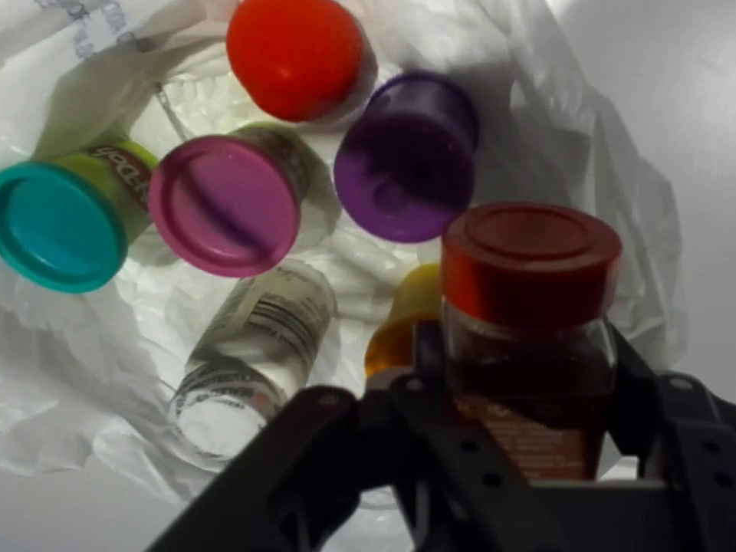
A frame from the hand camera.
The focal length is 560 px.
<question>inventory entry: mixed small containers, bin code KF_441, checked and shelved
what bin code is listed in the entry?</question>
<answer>the bin code is KF_441.</answer>
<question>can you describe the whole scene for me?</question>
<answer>a crumpled white plastic bag is spread over a pale surface, with several colorful tubs, a white labeled bottle and a smooth round red object on it. in front, black gripper fingers hold a clear jar with a red lid and dark contents. strong light leaves shadows across the items.</answer>
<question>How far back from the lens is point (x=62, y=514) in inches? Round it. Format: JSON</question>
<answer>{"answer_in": 16}</answer>
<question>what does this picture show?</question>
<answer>a dark gripper holds a red-capped jar above colorful tubs and other small items lying on a crumpled white plastic bag.</answer>
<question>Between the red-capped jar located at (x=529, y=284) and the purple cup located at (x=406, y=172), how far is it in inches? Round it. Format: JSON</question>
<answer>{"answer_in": 3}</answer>
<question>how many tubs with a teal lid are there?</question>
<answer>there is one tub with a teal lid.</answer>
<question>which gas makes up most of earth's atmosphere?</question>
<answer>nitrogen</answer>
